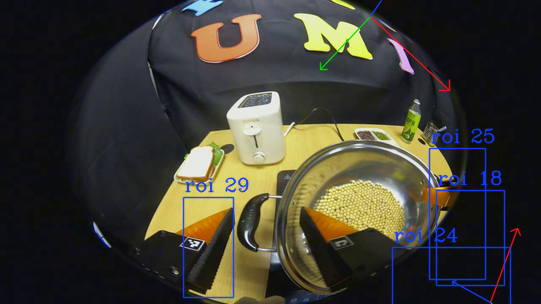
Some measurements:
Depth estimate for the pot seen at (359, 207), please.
Around 16.6 cm.
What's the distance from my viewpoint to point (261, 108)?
Around 25.2 cm.
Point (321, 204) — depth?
Around 18.7 cm.
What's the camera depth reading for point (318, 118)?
Around 52.8 cm.
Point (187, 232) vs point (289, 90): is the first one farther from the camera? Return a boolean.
False
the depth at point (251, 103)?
Around 28.9 cm.
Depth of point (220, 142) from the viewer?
Around 43.1 cm.
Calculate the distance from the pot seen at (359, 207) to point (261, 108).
Around 26.8 cm.
